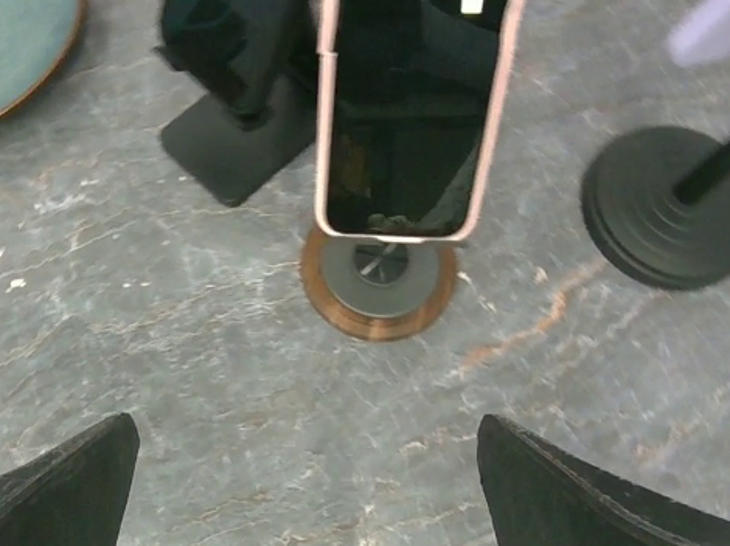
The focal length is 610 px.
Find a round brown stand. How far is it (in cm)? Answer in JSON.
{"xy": [379, 292], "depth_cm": 35.3}
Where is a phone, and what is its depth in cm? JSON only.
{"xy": [417, 44], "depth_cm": 24.3}
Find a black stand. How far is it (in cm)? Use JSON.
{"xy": [673, 207], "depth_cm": 36.6}
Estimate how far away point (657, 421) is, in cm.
35.0
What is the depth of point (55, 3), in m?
0.390
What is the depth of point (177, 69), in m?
0.325
